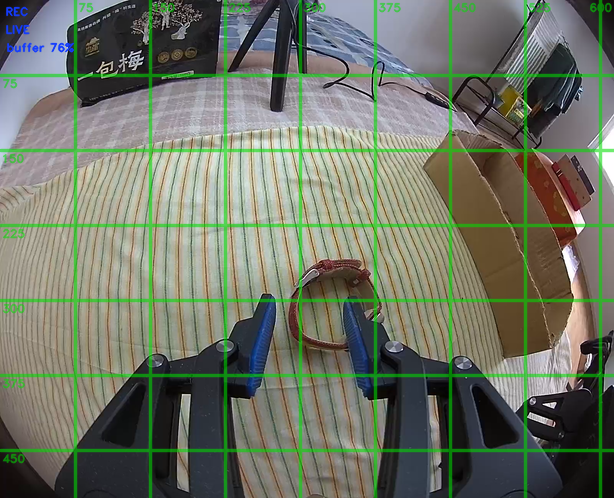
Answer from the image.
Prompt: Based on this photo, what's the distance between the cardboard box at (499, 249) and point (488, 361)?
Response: 11.0 cm

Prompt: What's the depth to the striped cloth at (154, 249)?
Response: 13.6 cm

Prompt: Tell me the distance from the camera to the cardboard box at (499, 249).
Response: 16.9 cm

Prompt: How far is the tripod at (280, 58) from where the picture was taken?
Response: 20.9 cm

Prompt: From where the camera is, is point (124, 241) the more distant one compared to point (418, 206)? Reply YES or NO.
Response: NO

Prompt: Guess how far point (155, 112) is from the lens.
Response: 19.6 cm

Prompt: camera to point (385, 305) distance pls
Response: 16.0 cm

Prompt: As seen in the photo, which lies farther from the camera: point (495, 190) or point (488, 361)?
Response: Point (495, 190)

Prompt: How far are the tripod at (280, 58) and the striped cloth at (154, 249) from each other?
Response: 24.0 cm

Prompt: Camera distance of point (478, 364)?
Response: 15.4 cm

